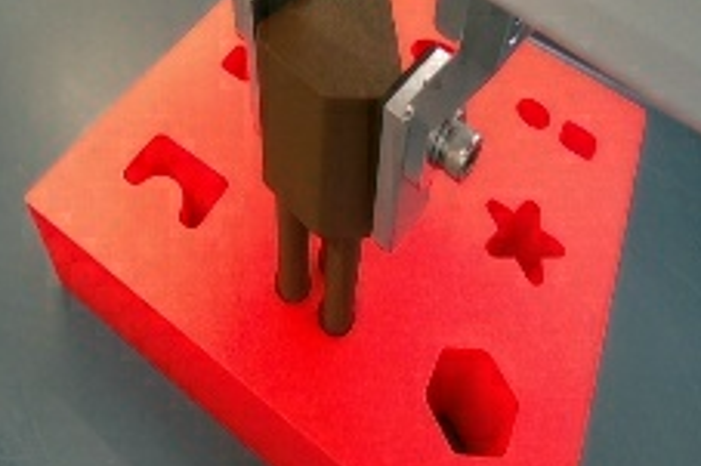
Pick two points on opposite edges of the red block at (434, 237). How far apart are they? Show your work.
Physical span ≈ 23.9 cm
Opposite edges: (253, 446), (580, 71)
Span in pixels = √((580 - 253)² + (446 - 71)²) = 498 px
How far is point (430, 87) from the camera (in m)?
0.106
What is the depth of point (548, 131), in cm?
25.2
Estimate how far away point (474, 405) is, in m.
0.203
